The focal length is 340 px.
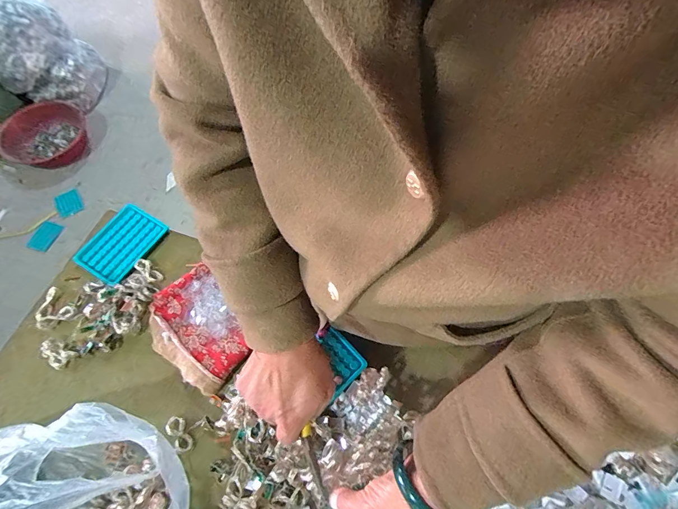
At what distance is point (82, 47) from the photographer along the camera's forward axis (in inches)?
62.53

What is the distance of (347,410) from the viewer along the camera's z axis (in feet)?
1.53

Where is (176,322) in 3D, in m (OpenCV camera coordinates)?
(-0.241, 0.101, 0.508)

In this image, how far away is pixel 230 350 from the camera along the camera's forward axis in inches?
19.45

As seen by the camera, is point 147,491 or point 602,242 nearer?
point 602,242

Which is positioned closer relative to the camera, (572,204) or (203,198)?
(572,204)

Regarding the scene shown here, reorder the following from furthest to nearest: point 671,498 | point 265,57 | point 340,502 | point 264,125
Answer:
point 671,498, point 340,502, point 264,125, point 265,57

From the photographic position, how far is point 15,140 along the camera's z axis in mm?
1479

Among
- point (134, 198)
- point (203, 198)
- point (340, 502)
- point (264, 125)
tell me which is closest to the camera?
point (264, 125)

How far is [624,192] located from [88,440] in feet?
1.63

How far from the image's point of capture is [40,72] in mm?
1424

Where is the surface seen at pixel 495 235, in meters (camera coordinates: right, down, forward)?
(0.079, -0.010, 0.172)

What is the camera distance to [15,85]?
141.5 centimetres

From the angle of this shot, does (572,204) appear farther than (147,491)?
No

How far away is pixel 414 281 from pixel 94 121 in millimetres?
1936

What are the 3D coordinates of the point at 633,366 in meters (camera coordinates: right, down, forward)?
(0.192, 0.073, 0.223)

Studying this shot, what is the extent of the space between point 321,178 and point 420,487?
25.4 centimetres

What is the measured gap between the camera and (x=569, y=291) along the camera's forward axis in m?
0.15

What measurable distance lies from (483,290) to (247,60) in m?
0.16

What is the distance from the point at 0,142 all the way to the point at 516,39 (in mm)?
2076

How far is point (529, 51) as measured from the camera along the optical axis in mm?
111

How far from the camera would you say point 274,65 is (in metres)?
0.16

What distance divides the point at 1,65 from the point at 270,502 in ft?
6.09
